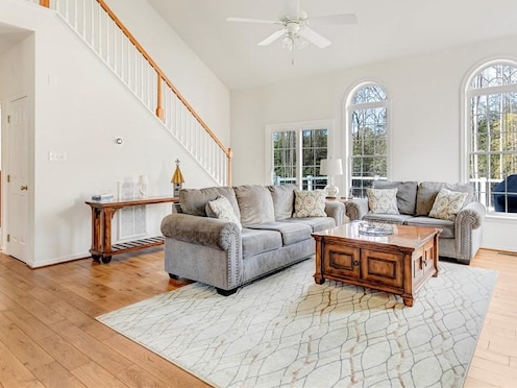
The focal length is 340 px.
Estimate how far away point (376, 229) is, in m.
3.59
